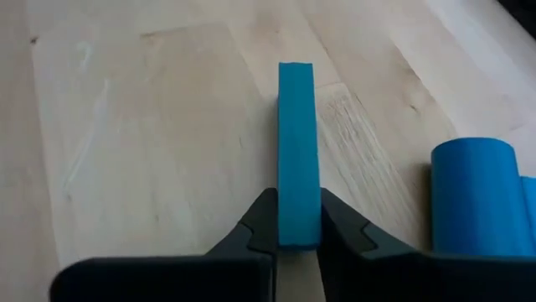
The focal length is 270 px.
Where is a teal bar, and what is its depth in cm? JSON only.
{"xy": [298, 177], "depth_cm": 9.3}
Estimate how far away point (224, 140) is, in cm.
12.0
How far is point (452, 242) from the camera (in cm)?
9.9
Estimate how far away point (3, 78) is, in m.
0.12
